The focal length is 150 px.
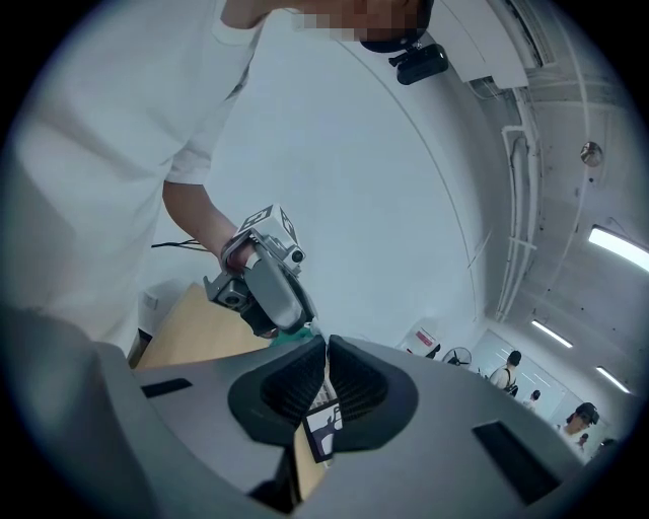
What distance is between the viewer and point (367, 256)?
0.915 m

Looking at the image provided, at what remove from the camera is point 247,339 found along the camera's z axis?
1.600 ft

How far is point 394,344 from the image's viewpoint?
1.467 metres

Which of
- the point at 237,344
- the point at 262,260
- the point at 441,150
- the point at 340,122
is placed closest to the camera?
the point at 262,260

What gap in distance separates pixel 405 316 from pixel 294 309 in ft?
4.963

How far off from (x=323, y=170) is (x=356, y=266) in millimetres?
554

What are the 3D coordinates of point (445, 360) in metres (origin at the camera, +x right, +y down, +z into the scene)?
(3.056, 2.554, 2.918)

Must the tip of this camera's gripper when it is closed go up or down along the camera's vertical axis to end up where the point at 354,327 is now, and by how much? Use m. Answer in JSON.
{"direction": "down", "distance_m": 0.461}

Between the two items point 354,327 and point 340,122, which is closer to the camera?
point 340,122

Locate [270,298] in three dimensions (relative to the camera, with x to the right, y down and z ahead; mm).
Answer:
(-52, 35, 134)

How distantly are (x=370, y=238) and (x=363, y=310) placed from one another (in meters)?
0.534

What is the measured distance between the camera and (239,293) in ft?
0.585

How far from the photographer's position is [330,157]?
644 millimetres

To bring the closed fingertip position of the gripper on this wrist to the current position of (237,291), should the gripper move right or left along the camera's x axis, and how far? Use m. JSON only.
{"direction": "left", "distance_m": 0.106}

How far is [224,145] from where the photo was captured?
0.478 m

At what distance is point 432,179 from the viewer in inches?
35.20

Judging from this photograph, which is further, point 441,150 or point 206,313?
point 441,150

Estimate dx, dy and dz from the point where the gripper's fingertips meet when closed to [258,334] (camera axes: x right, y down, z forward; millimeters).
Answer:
(-84, 44, 76)

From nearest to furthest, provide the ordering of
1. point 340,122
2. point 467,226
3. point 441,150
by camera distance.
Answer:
1. point 340,122
2. point 441,150
3. point 467,226

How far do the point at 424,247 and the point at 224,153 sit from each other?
54.29 inches

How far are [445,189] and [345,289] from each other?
111.9 cm

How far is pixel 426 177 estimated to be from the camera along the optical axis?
0.870 meters

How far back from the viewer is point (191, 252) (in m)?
0.567

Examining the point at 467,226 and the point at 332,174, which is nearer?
the point at 332,174

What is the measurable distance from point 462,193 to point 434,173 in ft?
1.693

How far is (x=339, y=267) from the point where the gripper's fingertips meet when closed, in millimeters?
766

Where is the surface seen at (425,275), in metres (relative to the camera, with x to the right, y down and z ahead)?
(0.874, 0.126, 1.214)
